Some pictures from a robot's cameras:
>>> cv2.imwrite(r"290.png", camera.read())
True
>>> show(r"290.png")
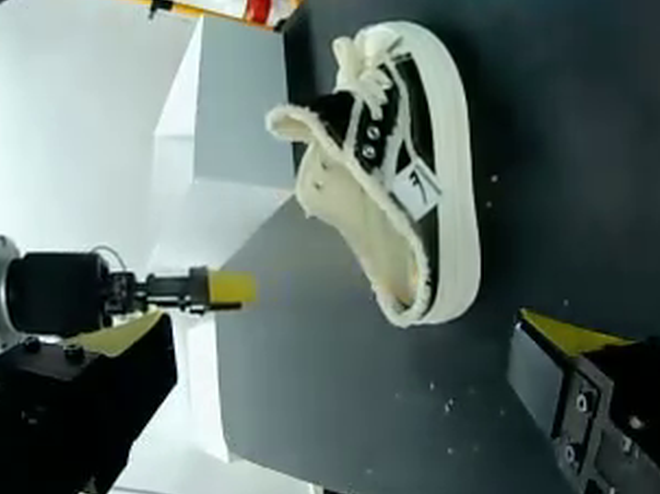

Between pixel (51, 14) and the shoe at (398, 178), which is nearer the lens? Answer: shoe at (398, 178)
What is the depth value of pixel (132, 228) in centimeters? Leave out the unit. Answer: 166.4
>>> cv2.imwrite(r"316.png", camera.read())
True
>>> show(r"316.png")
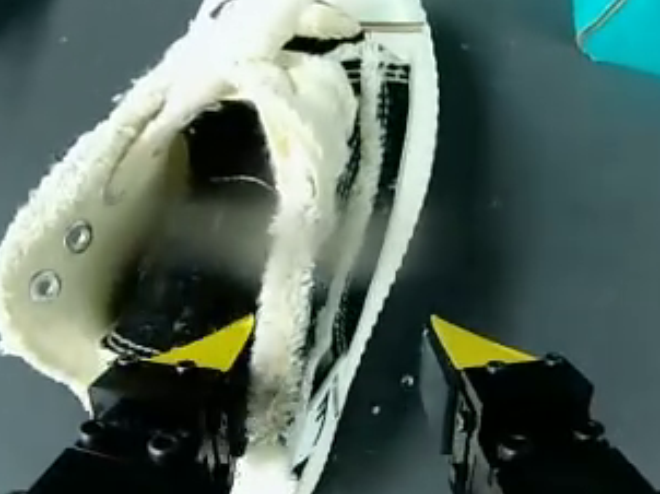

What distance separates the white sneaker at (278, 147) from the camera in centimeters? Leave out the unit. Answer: 10.3
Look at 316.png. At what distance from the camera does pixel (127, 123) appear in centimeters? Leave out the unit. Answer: 11.0
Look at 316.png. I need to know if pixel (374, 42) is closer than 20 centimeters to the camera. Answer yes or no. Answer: Yes.
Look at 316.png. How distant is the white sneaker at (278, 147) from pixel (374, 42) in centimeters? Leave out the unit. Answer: 5.3
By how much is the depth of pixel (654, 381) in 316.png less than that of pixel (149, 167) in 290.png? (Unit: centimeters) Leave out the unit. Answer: 156.9
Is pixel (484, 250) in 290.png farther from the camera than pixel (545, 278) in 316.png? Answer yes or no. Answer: Yes.
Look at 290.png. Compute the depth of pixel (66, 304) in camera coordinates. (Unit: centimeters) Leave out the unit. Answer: 29.9
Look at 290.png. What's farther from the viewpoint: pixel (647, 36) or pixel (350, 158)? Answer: pixel (350, 158)
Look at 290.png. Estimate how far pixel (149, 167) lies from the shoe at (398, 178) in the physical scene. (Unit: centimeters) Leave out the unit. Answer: 163.4
